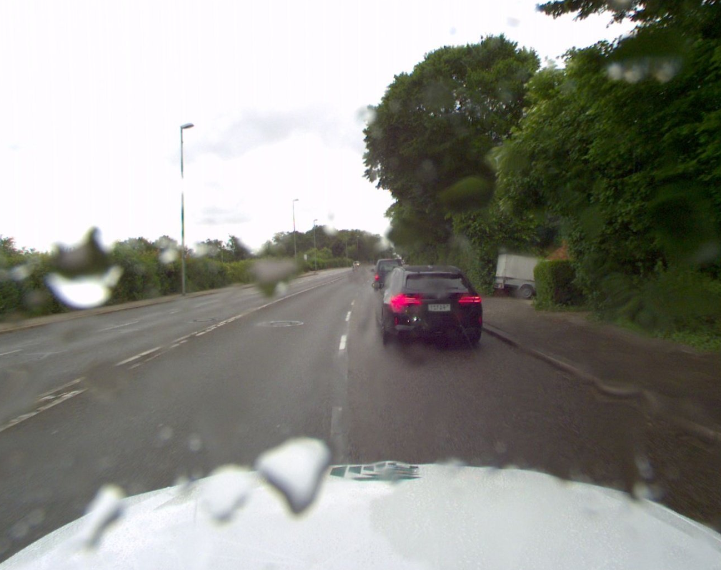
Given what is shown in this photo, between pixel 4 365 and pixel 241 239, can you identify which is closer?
pixel 4 365

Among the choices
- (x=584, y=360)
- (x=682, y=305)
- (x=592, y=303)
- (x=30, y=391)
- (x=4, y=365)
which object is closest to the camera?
(x=30, y=391)

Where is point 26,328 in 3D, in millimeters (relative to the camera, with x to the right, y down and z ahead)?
(-10202, 1296, 16715)

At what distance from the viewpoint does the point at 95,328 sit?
51.6 feet

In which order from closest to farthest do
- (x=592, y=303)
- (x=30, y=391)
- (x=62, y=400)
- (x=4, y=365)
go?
(x=62, y=400), (x=30, y=391), (x=4, y=365), (x=592, y=303)

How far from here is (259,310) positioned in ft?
59.8

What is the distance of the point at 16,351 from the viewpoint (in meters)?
11.2

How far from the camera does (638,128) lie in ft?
27.0

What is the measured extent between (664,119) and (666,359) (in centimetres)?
378

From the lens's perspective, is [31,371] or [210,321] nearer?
[31,371]

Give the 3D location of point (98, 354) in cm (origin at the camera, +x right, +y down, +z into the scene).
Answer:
(-478, 123, 997)

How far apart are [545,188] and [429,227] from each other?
26.1m

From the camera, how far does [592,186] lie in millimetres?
10435

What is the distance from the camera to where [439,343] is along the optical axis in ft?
31.6

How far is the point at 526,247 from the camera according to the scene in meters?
22.1

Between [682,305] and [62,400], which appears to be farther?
[682,305]

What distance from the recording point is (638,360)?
7424 millimetres

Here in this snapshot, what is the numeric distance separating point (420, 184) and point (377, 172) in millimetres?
5178

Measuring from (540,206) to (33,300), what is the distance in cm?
1830

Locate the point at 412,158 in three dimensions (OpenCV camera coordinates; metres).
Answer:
(2.95, -6.97, 29.72)

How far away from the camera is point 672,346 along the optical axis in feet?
26.4

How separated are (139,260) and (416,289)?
23550 millimetres

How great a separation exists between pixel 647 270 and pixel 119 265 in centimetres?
2500
